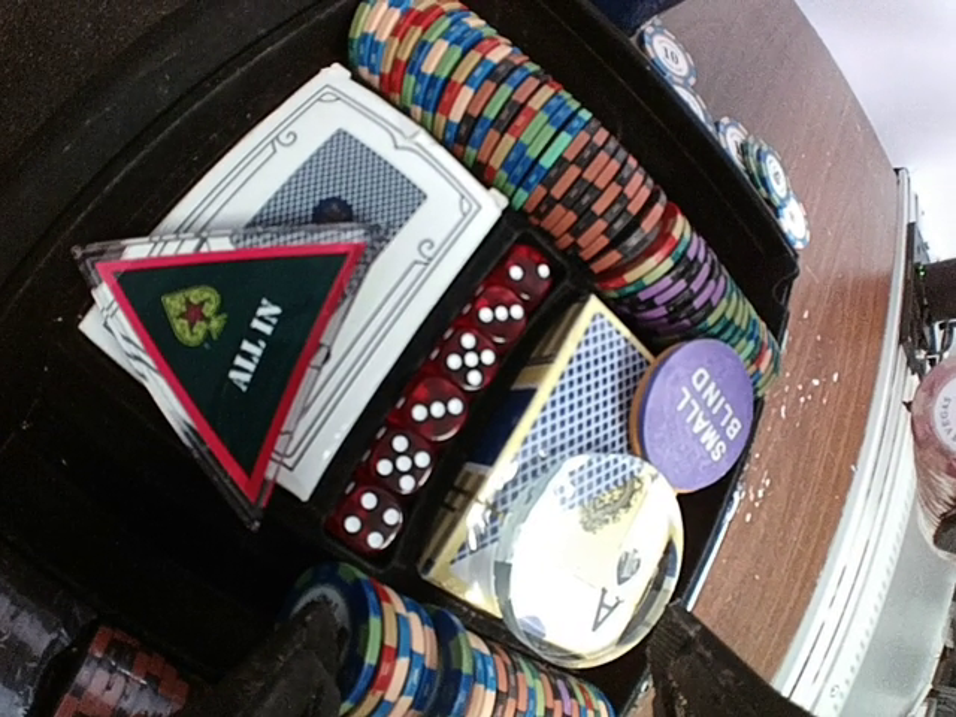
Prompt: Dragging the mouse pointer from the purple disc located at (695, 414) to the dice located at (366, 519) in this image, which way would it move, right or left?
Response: left

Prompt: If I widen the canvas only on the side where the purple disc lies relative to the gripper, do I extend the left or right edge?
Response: right

